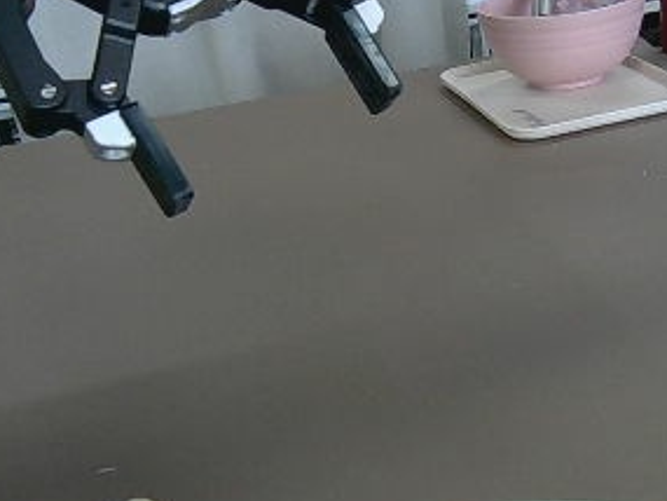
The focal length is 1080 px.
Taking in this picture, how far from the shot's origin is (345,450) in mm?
631

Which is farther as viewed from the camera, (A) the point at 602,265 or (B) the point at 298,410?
(A) the point at 602,265

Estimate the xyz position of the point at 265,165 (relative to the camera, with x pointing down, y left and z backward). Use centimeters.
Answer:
(-8.9, 7.0, -116.2)

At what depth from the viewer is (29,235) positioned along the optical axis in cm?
107.2

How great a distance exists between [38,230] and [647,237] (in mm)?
583

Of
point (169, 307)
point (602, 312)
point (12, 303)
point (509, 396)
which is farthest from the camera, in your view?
point (12, 303)

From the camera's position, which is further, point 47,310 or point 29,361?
point 47,310

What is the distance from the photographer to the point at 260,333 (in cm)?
79.4

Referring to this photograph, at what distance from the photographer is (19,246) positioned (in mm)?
1049

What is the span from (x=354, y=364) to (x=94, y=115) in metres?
0.39

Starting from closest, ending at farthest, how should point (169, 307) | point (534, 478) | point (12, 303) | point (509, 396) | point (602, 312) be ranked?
1. point (534, 478)
2. point (509, 396)
3. point (602, 312)
4. point (169, 307)
5. point (12, 303)

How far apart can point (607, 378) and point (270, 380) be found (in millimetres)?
224

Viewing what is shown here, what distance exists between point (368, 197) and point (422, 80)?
16.05 inches

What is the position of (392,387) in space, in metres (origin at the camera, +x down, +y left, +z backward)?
(0.088, -0.037, -0.689)

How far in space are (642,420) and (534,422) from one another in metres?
0.06

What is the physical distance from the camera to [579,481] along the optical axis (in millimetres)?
562

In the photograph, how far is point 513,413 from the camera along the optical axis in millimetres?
634

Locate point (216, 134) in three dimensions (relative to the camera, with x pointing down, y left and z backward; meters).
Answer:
(-0.134, 0.135, -1.297)

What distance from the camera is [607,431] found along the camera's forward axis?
0.60m

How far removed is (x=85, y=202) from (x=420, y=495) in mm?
663

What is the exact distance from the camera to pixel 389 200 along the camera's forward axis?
1005 mm

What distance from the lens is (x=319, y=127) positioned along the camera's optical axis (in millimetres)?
1260
